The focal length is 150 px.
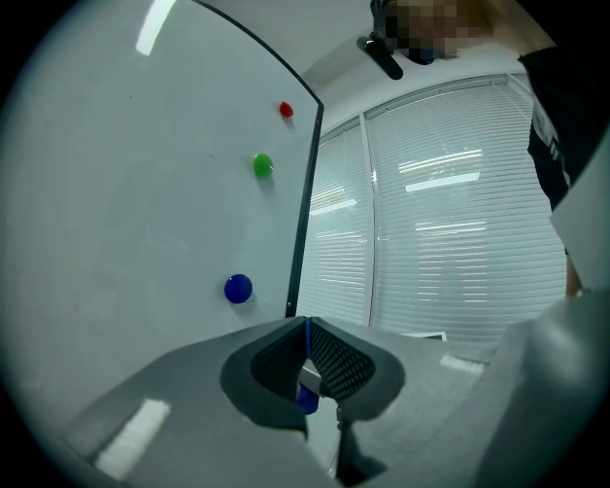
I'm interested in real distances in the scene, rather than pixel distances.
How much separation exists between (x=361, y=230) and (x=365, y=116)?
2.456 ft

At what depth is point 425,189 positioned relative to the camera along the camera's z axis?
45.3 centimetres

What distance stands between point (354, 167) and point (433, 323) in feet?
2.551

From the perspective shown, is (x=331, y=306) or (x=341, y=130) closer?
(x=331, y=306)

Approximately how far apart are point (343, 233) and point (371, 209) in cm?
17.2

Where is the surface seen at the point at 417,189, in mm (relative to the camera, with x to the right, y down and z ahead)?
(446, -218, 477)

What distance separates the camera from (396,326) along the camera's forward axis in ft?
1.405

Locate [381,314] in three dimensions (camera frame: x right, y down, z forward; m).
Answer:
(0.282, 0.263, 0.477)

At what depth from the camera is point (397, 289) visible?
0.462 metres

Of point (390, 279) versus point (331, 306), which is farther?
point (331, 306)

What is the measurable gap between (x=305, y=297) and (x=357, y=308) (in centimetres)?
30.4

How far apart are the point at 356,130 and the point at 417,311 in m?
0.990

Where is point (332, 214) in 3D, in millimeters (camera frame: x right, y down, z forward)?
(146, -157, 754)

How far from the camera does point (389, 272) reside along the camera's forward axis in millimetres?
498

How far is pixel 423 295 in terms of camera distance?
39.9cm

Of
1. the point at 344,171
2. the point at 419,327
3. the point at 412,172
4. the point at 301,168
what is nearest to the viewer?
the point at 301,168

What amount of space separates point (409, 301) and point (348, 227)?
0.401m

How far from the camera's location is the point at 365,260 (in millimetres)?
573

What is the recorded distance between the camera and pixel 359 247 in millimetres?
605

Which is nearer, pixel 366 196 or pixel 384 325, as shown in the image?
pixel 384 325

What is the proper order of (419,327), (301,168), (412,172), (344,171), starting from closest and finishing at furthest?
(301,168) → (419,327) → (412,172) → (344,171)

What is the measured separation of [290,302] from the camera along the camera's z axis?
0.214 m

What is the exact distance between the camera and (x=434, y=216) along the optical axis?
42.0cm
